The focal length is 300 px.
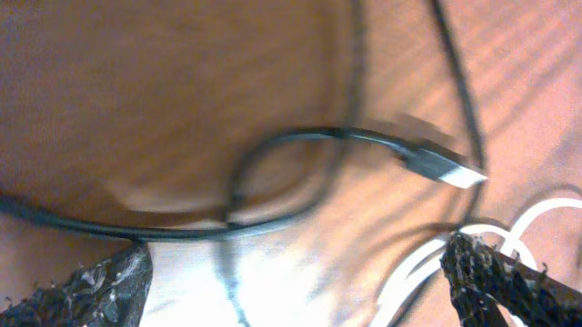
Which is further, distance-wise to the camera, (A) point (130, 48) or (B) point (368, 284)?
(B) point (368, 284)

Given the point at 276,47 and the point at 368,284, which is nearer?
the point at 276,47

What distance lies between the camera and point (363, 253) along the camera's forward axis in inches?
5.09

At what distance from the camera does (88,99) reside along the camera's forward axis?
0.288 ft

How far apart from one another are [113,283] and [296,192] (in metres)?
0.065

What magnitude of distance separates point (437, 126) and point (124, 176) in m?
0.129

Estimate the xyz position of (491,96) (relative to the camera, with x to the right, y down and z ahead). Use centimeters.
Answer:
(10.0, -3.2, 14.4)

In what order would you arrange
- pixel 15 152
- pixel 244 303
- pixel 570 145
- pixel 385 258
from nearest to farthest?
pixel 15 152
pixel 244 303
pixel 385 258
pixel 570 145

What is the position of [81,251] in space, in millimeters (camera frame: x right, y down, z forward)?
(-65, 28, 92)

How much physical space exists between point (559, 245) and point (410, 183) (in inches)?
5.03

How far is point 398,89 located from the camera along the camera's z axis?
0.409 ft

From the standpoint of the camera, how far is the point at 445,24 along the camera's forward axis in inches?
5.06

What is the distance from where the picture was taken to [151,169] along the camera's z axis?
0.315 ft

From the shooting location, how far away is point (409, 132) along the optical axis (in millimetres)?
130

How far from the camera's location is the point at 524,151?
0.515ft

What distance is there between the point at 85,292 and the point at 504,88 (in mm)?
185

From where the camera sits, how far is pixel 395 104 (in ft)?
0.410

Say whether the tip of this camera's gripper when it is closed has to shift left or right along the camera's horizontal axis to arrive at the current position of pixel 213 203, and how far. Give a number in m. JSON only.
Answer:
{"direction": "left", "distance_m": 0.026}

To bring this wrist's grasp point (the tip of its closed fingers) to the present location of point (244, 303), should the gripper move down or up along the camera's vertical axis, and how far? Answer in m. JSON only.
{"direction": "down", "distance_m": 0.020}

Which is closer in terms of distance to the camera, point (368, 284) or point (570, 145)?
point (368, 284)

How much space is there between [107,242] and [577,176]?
24.8cm

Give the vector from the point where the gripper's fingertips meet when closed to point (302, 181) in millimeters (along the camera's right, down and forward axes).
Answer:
(6, -27, 20)

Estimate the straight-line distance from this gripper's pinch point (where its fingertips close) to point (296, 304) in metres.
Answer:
0.036

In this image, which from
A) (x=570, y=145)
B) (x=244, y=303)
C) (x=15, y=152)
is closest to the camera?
(x=15, y=152)

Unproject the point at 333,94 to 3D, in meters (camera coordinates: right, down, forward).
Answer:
(0.018, -0.026, 0.115)

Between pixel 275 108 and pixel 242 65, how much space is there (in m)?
0.019

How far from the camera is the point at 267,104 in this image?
10.7 cm
